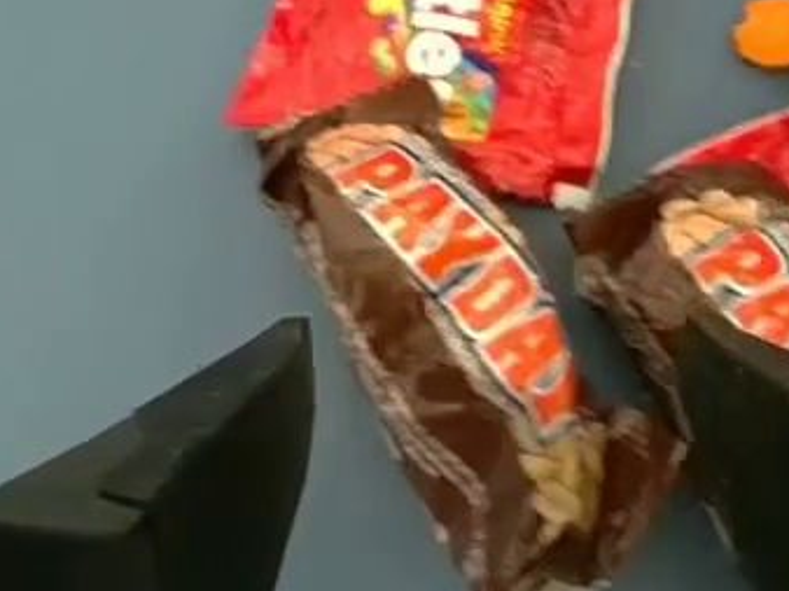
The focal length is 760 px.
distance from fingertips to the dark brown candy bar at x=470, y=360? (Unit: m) 0.005
